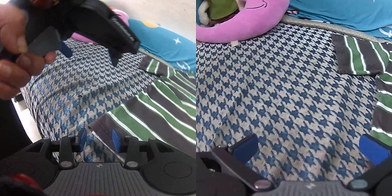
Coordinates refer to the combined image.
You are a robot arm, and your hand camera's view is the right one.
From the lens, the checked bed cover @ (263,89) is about 29.5 centimeters away.
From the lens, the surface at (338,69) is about 32.4 centimeters away.
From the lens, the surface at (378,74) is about 30.8 centimeters away.
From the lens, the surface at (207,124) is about 23.5 centimeters away.
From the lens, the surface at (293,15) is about 49.3 centimeters away.
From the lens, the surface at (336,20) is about 46.2 centimeters away.
